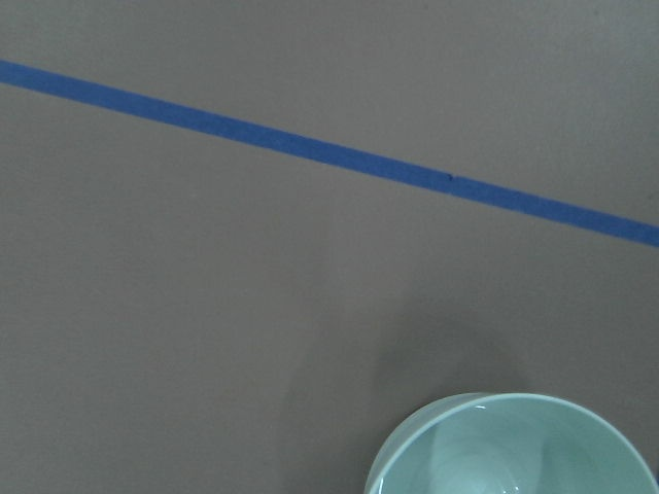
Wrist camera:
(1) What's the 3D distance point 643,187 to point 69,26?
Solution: 28.3 cm
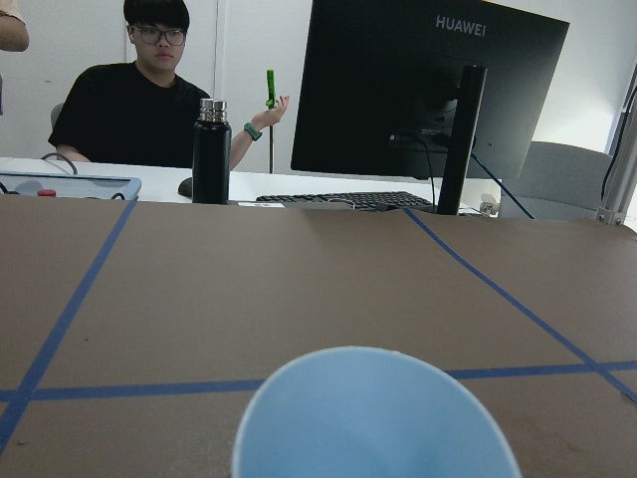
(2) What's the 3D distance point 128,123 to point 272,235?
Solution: 110.9 cm
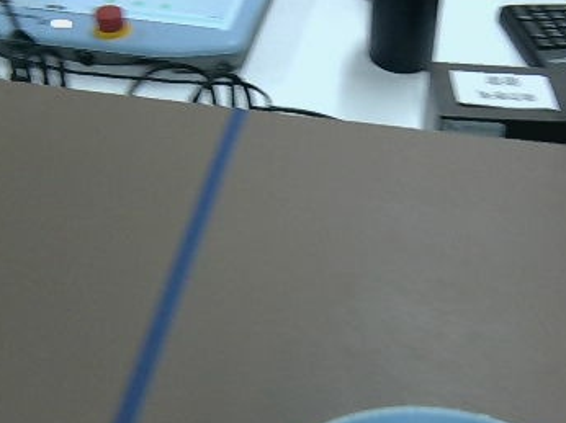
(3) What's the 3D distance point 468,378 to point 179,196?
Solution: 20.2 cm
